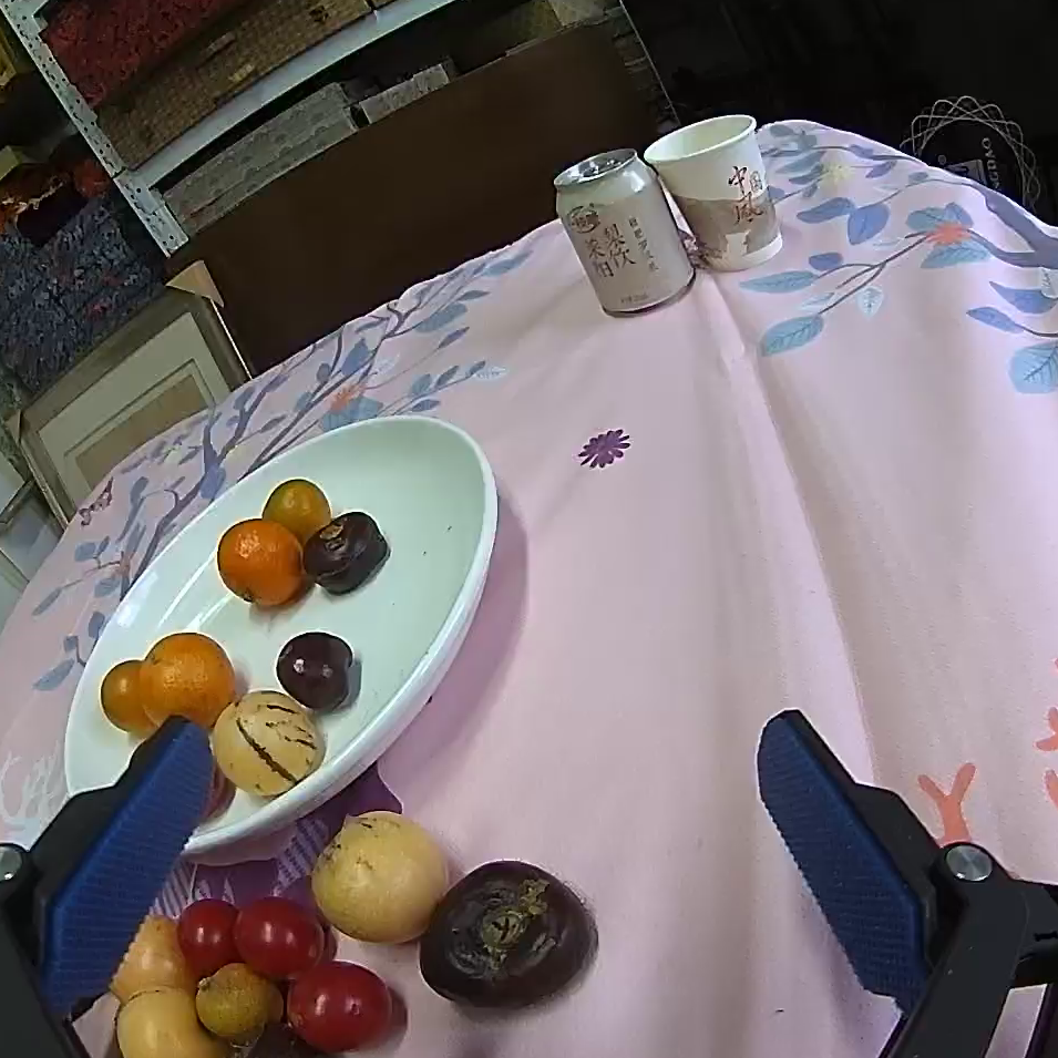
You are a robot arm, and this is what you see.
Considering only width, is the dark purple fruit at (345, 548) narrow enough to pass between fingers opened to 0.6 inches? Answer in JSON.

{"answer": false}

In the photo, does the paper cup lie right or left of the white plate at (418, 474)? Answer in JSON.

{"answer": "right"}

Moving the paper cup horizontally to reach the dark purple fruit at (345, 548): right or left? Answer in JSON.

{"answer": "left"}

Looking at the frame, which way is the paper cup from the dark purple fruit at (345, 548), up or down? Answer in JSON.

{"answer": "up"}

